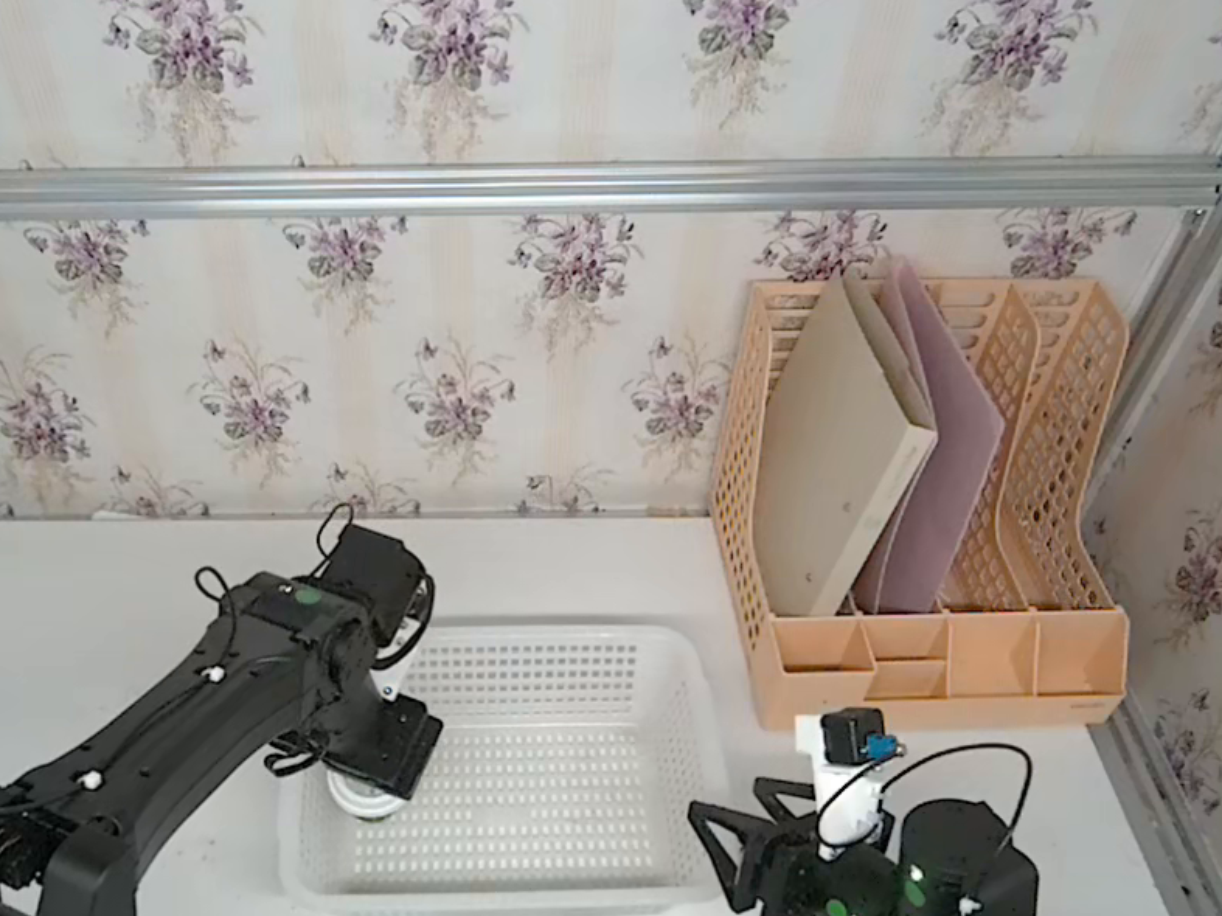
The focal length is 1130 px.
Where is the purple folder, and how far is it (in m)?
(909, 558), 1.054 m
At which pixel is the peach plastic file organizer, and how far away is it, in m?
(902, 471), 0.901 m
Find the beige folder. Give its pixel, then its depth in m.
(843, 401), 0.994 m
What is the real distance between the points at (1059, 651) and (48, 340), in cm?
101.5
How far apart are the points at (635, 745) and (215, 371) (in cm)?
56.1
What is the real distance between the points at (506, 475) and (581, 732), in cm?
32.9
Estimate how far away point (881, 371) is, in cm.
92.1
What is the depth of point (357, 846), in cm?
97.9
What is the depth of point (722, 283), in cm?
108.0
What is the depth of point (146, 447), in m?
1.211
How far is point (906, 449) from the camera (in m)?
0.887
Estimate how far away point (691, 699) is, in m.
0.973
